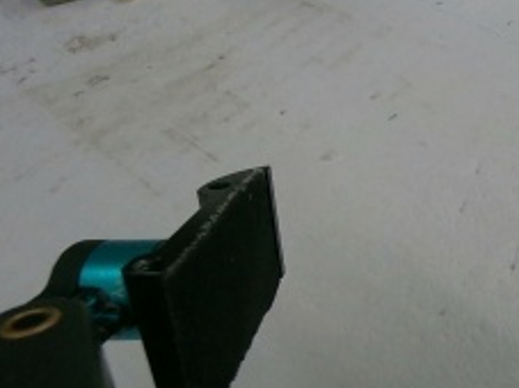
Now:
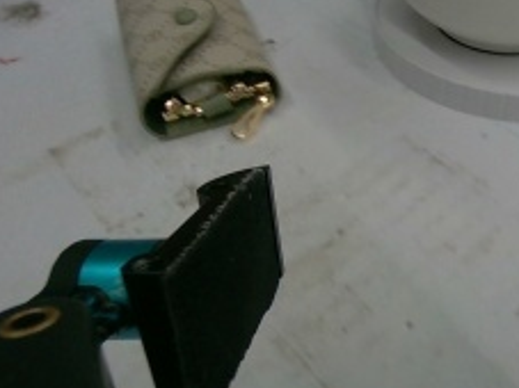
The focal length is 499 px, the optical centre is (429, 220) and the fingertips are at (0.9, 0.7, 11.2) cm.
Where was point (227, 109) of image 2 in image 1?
out of view
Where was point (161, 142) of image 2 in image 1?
[46, 7]
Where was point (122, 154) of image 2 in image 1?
[7, 17]
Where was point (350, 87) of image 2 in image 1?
out of view
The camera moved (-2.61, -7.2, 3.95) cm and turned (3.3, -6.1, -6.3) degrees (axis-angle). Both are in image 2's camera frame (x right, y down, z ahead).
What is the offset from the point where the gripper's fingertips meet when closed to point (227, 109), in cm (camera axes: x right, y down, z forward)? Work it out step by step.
In image 1: out of view, so can't triangulate
Depth by eye ≈ 22.6 cm
Right of the camera = (x − centre x) × depth ÷ focal length = (227 − 429) × 22.6 ÷ 499 = -9.1 cm
Down from the camera = (y − centre y) × depth ÷ focal length = (109 − 220) × 22.6 ÷ 499 = -5.0 cm
From the fingertips = (right, down, depth) − fingertips = (-9.1, -5.0, 22.6) − (0.9, 0.7, 11.2) = (-10.0, -5.7, 11.4) cm
Between the fingers? no
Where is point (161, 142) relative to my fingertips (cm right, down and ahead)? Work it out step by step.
In image 1: (46, 7)
Lens distortion: small
With the camera's turn undone = (46, 7) rotated by (-3.3, 6.1, 6.3) degrees = (153, 19)
Shift in y = 19 − 142 = -123 px
Pixels from centre = 19 − 220 = -201 px
Depth = (focal length × move down − pixels from centre × move ahead) ÷ shift = (499 × (-7.2) − (-201) × 3.95) ÷ (-123) = (-3592.8 − (-793.95)) ÷ (-123) = -2798.85 ÷ (-123) = 22.8 cm
Right of the camera = (x − centre x) × depth ÷ focal length = (161 − 429) × 22.8 ÷ 499 = -12.2 cm
Down from the camera = (y − centre y) × depth ÷ focal length = (142 − 220) × 22.8 ÷ 499 = -3.6 cm
From the fingertips = (right, down, depth) − fingertips = (-12.2, -3.6, 22.8) − (0.9, 0.7, 11.2) = (-13.1, -4.3, 11.6) cm
Between the fingers? no
